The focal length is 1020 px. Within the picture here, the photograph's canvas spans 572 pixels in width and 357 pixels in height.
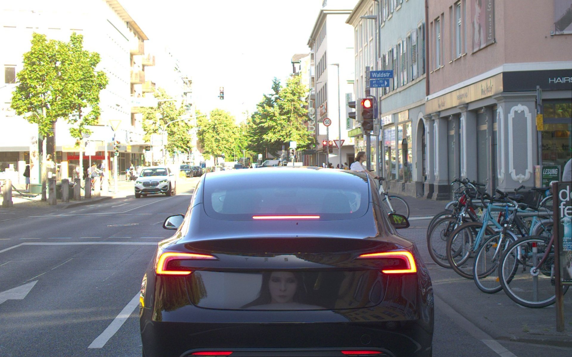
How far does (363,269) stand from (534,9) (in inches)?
897

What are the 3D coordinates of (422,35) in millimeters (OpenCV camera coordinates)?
(5782, -5775, 42489)

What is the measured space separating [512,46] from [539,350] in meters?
20.2

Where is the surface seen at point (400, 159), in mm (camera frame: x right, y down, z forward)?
(5855, -769, 51278)

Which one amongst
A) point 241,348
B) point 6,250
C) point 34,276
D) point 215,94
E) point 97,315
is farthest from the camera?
point 215,94

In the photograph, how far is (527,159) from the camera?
88.9 feet

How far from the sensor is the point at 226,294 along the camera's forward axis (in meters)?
5.83

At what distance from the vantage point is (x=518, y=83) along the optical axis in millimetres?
27161

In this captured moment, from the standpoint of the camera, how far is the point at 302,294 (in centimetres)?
581

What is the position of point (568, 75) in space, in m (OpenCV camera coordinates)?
(7.45, -2.59, 26.75)

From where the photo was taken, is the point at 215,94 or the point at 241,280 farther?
the point at 215,94

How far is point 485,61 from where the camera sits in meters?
31.0

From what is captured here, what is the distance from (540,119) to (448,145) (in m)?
10.3

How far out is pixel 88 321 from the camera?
31.6 ft

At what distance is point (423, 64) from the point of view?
139 ft

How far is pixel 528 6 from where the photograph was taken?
89.1 ft

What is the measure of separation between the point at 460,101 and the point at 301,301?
2941 cm

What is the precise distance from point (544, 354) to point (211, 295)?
335 cm

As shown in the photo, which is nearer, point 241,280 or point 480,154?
point 241,280

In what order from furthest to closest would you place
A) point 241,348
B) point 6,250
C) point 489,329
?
point 6,250 → point 489,329 → point 241,348

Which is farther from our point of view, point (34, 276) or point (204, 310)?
point (34, 276)

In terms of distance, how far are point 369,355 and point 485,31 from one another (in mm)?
26111

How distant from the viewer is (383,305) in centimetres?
579
